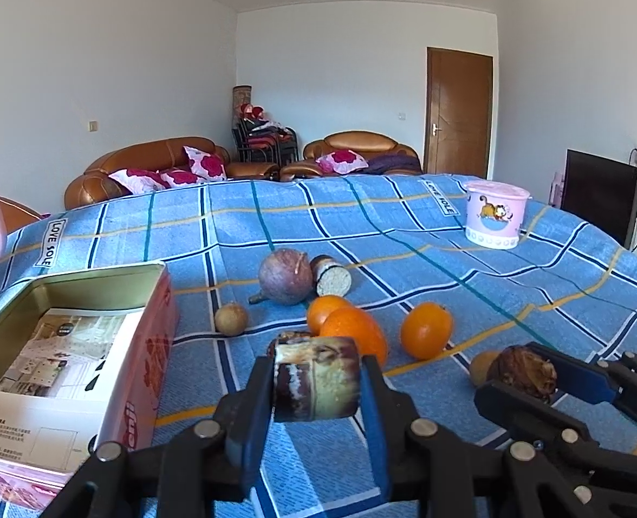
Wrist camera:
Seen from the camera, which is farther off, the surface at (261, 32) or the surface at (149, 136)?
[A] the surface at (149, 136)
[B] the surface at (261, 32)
[B] the surface at (261, 32)
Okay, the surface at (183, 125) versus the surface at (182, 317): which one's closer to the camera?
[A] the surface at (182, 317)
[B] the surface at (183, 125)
[A] the surface at (182, 317)
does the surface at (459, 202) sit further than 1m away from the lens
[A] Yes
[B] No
[B] No
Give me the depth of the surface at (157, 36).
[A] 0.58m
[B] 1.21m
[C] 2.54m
[C] 2.54m
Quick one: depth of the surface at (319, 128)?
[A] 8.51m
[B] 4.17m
[B] 4.17m
